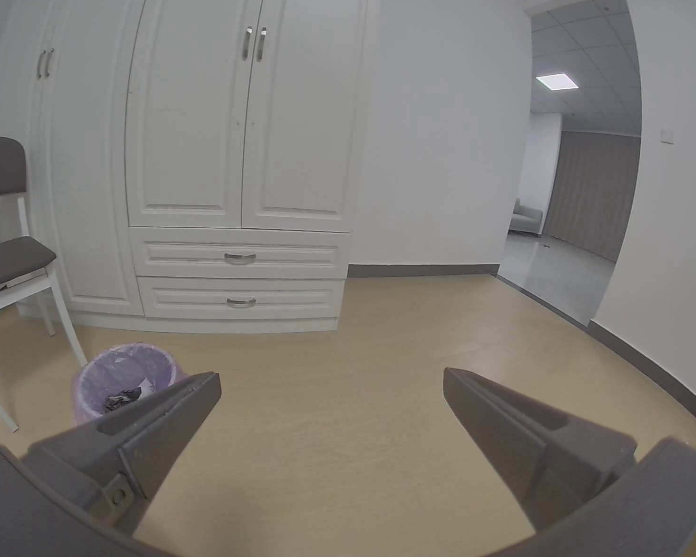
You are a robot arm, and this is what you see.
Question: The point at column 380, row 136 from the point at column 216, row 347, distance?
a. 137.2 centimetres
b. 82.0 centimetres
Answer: a. 137.2 centimetres

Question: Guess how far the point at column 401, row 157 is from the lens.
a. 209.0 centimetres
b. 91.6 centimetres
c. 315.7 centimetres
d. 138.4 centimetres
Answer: d. 138.4 centimetres

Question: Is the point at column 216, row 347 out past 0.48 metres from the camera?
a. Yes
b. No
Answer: a. Yes

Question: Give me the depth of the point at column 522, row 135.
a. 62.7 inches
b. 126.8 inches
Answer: a. 62.7 inches

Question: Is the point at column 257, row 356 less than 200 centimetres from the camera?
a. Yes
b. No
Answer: a. Yes

